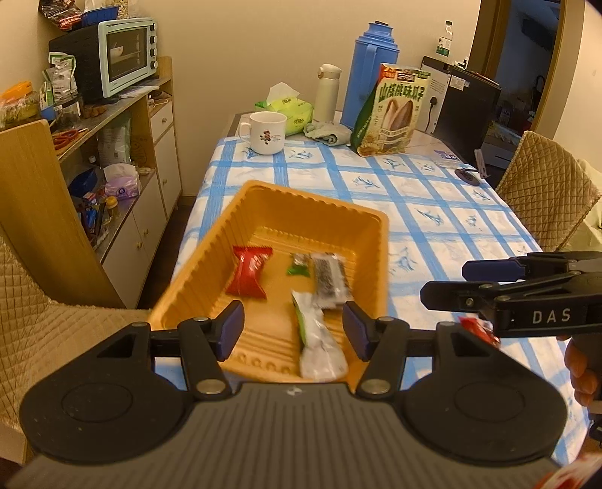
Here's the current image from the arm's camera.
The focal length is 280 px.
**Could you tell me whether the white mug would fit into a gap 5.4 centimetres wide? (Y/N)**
N

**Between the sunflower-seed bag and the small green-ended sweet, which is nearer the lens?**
the small green-ended sweet

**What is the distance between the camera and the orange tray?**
39.8 centimetres

